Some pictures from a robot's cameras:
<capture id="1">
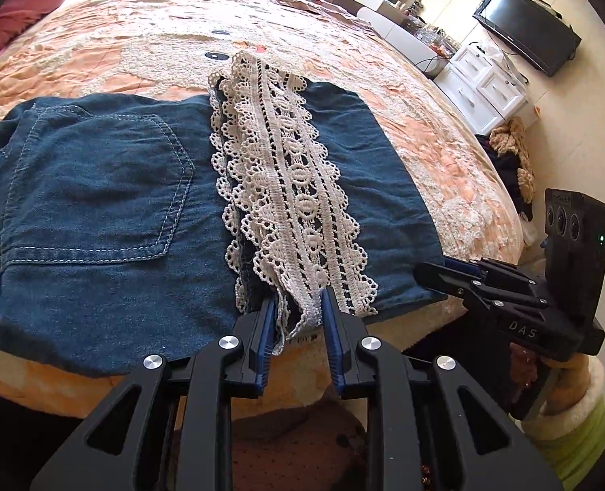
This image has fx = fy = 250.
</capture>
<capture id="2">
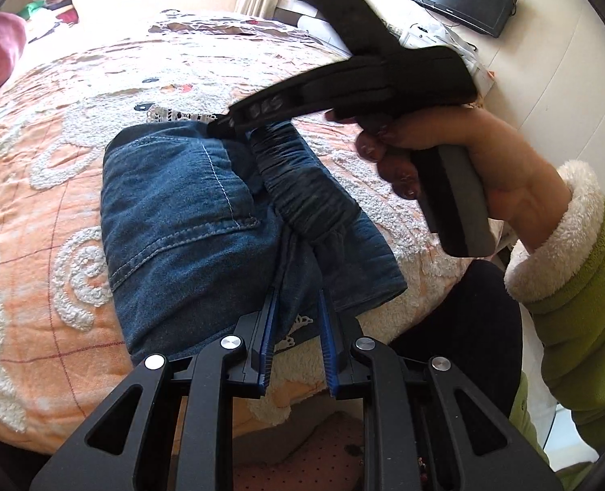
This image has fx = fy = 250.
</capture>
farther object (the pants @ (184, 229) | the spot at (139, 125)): The spot at (139, 125)
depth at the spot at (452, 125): 87 mm
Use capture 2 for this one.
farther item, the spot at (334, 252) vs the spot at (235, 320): The spot at (334, 252)
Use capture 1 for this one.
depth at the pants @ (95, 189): 83 mm
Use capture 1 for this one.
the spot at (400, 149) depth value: 269 mm
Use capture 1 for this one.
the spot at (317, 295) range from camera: 114 mm
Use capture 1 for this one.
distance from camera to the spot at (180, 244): 105 mm
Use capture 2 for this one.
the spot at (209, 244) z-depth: 103 mm
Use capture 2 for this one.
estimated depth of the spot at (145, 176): 119 mm
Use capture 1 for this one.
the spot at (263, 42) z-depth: 282 mm
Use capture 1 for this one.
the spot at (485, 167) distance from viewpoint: 452 mm
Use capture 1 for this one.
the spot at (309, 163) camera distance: 144 mm
